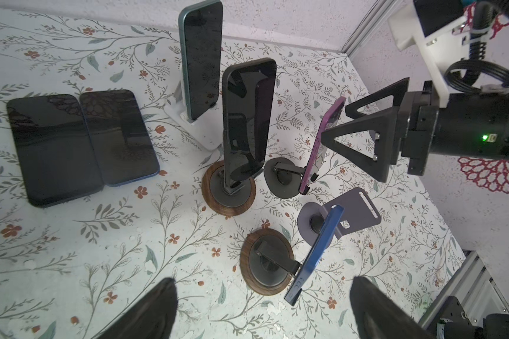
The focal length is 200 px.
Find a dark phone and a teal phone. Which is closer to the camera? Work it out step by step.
Dark phone: pixel (56, 154), depth: about 25.8 cm
Teal phone: pixel (199, 16), depth: about 22.6 cm
Depths: 22.6 < 25.8
Closer to the camera: teal phone
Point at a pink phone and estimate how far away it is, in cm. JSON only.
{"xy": [331, 117], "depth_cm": 24.8}
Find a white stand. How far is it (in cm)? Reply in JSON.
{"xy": [205, 129], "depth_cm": 35.8}
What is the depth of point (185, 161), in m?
0.329
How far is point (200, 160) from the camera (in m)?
0.341
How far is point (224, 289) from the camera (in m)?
0.283
